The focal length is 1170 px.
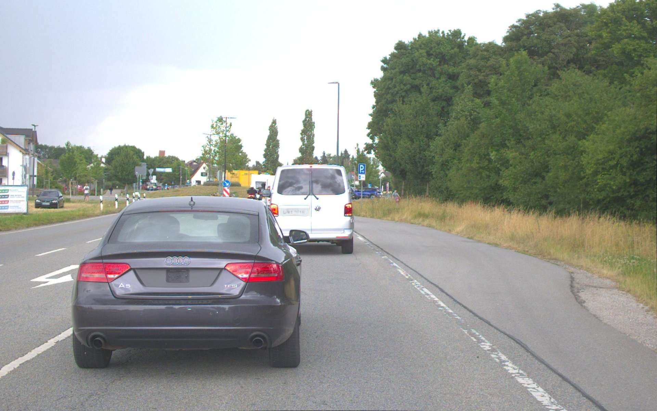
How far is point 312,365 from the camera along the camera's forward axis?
9.92 m

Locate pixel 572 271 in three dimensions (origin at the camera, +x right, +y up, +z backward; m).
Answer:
(4.74, -1.33, -22.58)

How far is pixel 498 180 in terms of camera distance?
53215 mm

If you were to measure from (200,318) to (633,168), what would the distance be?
32412 millimetres

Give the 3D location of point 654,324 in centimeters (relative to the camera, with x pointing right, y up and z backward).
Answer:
(392, -146, -1401)

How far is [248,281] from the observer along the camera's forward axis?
860 cm

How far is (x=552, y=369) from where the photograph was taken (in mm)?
9860

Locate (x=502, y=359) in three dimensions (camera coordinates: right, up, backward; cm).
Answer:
(155, -138, -1032)

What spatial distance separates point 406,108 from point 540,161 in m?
30.8

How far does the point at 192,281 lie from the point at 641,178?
31.4m

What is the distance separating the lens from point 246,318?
28.0 feet

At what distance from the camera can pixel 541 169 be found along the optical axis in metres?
49.0

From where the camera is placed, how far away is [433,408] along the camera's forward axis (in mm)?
8046

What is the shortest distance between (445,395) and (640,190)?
3143 centimetres

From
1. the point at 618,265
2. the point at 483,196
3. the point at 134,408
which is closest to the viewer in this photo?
the point at 134,408

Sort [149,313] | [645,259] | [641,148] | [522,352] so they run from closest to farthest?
[149,313], [522,352], [645,259], [641,148]

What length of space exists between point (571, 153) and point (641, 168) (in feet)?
18.1

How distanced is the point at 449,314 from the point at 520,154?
36.8 meters

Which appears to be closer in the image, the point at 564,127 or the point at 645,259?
the point at 645,259

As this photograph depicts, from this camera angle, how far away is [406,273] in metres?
20.3

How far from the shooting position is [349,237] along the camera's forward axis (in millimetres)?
24913

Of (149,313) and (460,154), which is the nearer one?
(149,313)
